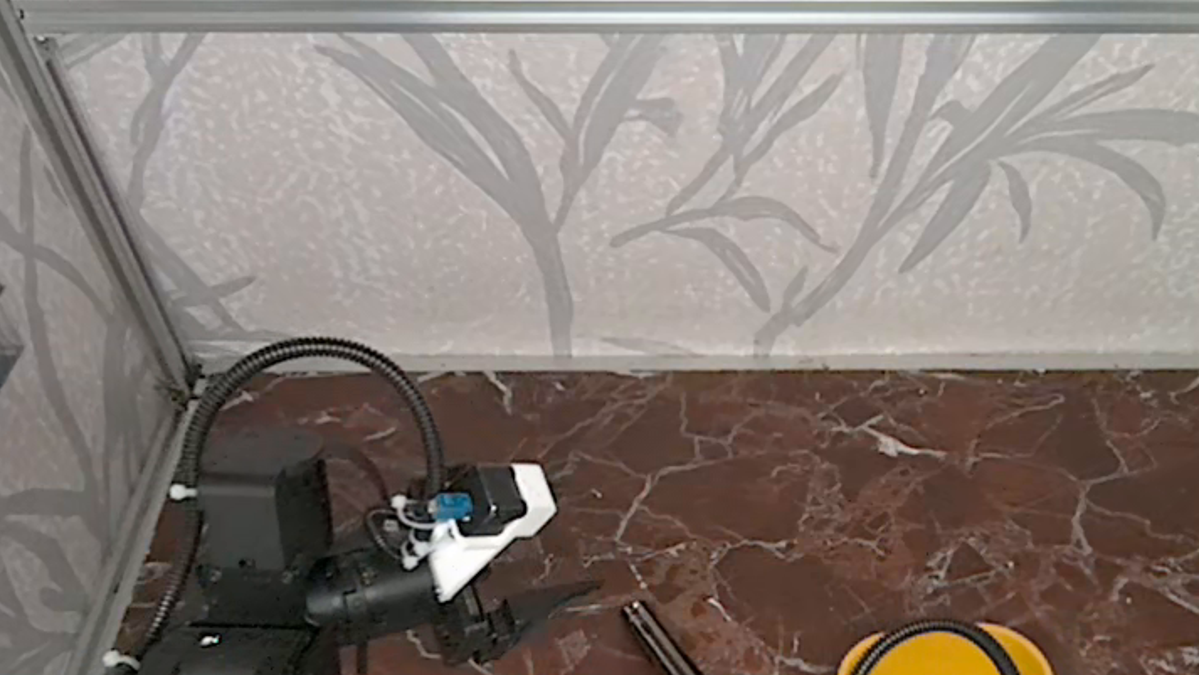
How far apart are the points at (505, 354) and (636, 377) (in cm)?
14.6
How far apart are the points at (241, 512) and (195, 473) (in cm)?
3.0
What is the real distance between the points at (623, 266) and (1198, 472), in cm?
58.1
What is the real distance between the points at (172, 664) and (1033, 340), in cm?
92.0
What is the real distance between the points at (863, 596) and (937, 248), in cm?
35.3
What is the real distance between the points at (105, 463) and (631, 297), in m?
0.519
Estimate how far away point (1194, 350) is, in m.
1.291
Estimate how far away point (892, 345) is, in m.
1.271
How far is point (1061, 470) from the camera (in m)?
1.162
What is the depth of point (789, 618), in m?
1.055
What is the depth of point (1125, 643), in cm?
104.3
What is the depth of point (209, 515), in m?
0.622
